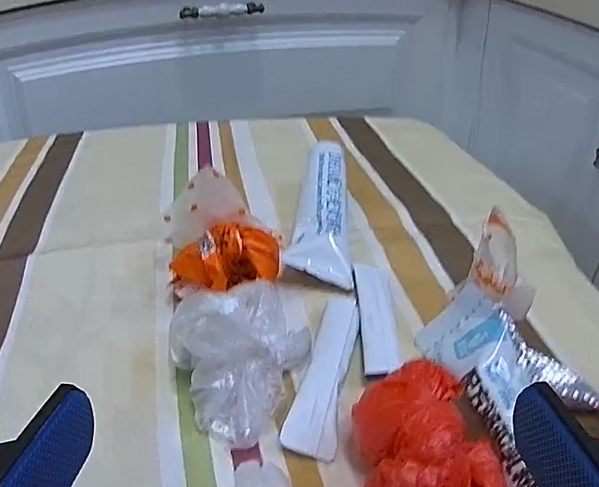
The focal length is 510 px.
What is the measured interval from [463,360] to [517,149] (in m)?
0.633

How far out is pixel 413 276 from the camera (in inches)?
11.73

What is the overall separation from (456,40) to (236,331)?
30.92 inches

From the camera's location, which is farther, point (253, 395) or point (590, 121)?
point (590, 121)

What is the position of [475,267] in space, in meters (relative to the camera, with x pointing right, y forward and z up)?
(0.088, 0.245, -0.012)

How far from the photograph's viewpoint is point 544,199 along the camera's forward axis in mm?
715

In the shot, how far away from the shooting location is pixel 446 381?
0.182 metres

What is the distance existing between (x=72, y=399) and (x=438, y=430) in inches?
4.44

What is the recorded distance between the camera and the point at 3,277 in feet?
0.931

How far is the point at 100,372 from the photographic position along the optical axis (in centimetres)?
22.8

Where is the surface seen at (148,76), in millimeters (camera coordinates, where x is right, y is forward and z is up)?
(-214, 678, 236)

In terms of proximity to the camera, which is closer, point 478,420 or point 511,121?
point 478,420

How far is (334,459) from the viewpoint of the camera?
0.641ft

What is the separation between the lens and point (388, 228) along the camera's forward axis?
1.116 feet

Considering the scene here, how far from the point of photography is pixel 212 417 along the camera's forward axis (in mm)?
201

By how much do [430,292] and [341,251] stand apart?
57 mm

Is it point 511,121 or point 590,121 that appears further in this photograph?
point 511,121
